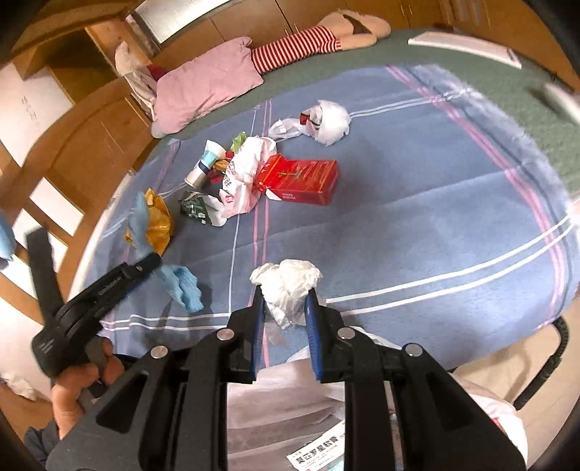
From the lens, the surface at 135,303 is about 29.3 cm away.
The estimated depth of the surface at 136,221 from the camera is 24.0 cm.
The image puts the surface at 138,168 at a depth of 82.4 cm.
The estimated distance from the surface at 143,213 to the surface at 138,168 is 81.1 cm.
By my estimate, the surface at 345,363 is 6.6 cm from the camera.
